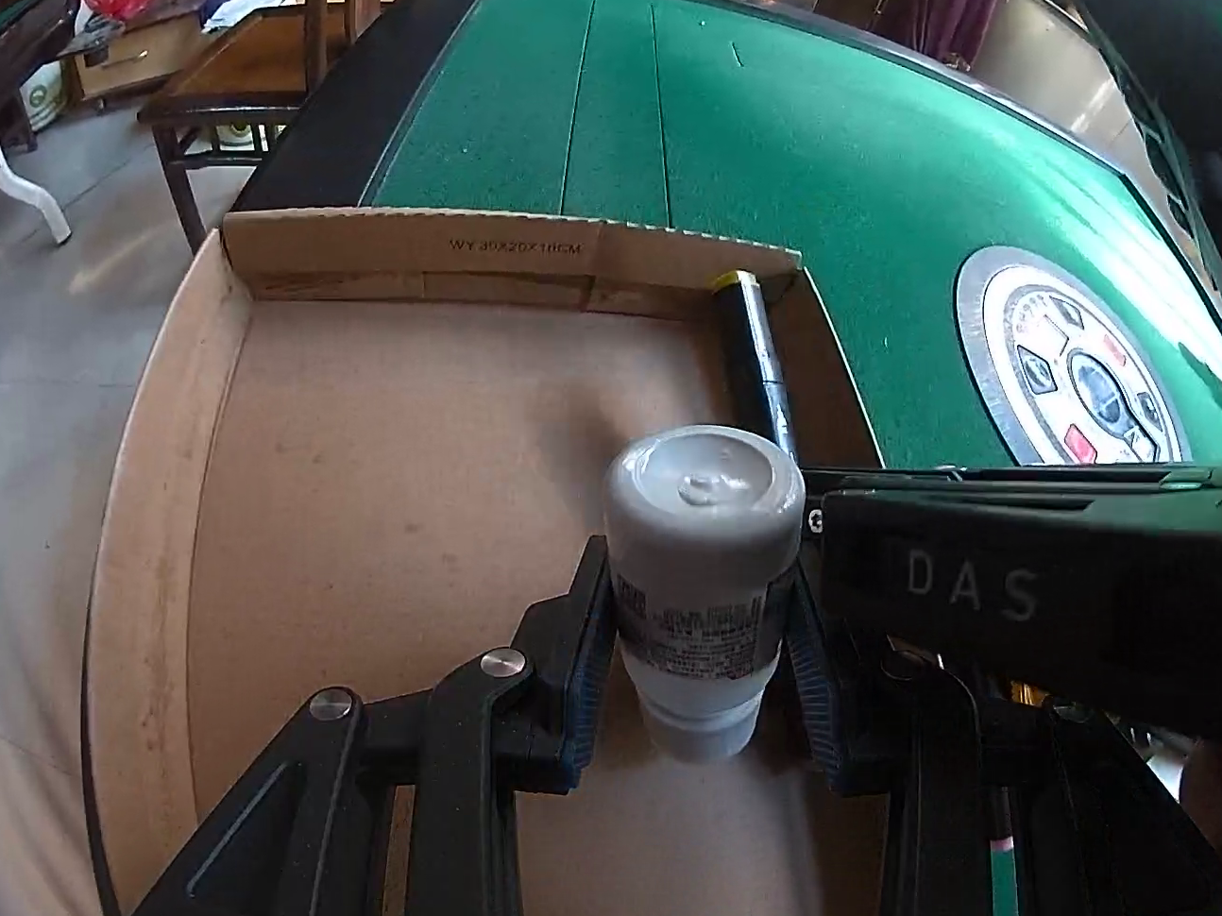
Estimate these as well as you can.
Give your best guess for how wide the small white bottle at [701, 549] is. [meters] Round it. Somewhere near 0.03 meters.
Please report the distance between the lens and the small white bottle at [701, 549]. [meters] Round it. About 0.09 meters.
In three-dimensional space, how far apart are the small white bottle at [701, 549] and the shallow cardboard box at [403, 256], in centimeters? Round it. roughly 14 centimeters
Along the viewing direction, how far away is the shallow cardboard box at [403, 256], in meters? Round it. Close to 0.16 meters.
